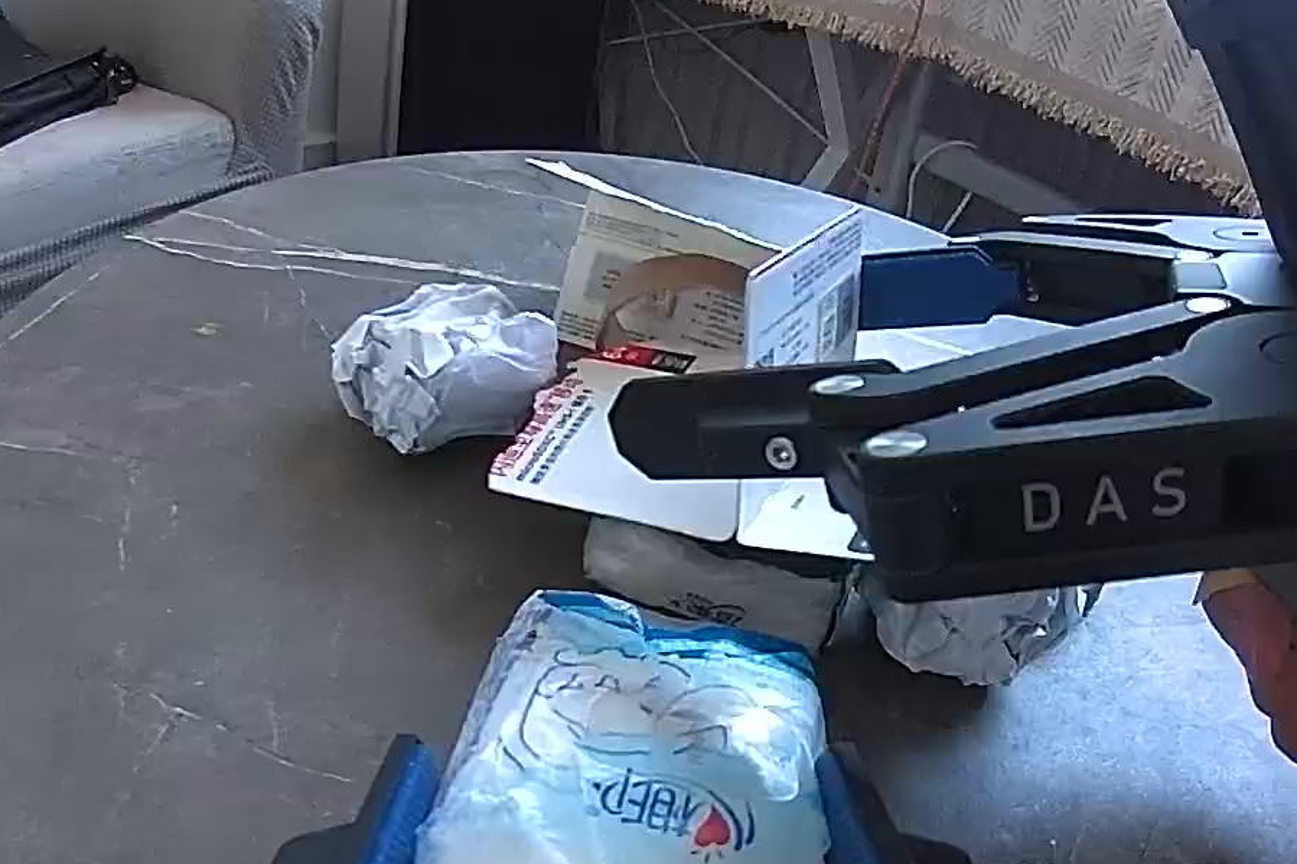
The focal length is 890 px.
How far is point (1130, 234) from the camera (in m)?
0.15
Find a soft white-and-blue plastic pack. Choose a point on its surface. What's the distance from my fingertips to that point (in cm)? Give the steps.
Where the fingertips would meet: at (619, 765), depth ≈ 13.1 cm
Soft white-and-blue plastic pack: at (625, 838), depth ≈ 10.1 cm
Ahead = object depth - fingertip depth = 10.1 - 13.1 = -3.0 cm
Right of the fingertips ≈ 0.1 cm
Down from the fingertips ≈ 0.1 cm
Total distance = √(ahead² + right² + down²) = √((-3.0)² + 0.1² + 0.1²) = 3.0 cm
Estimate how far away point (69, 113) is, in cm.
85.9
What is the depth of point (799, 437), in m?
0.13
